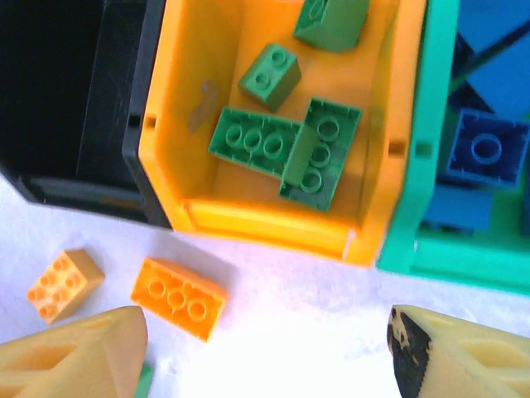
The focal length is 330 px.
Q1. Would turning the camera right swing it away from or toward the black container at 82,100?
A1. away from

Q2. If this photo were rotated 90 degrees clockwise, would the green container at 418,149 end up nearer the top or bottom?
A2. bottom

